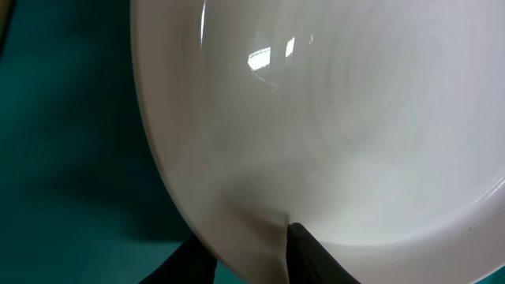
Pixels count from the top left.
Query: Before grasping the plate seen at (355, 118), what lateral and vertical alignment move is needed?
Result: Right: 3.5 centimeters, then up: 4.2 centimeters
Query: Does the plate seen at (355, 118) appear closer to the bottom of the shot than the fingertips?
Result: No
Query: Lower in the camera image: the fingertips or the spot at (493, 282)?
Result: The spot at (493, 282)
